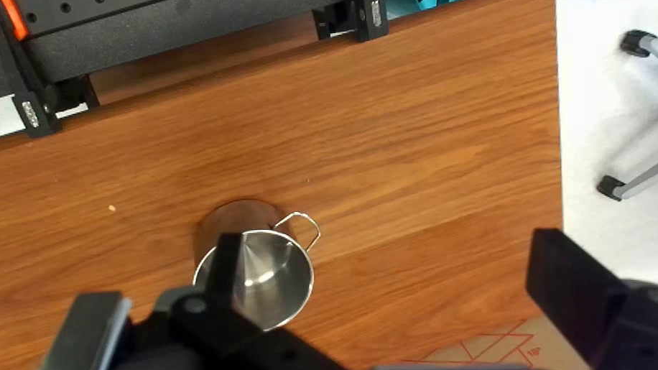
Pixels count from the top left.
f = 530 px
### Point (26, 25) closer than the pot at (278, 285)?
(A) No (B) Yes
(B)

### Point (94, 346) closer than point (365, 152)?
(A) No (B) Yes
(B)

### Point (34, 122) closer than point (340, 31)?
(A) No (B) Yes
(B)

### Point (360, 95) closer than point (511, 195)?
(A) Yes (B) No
(A)

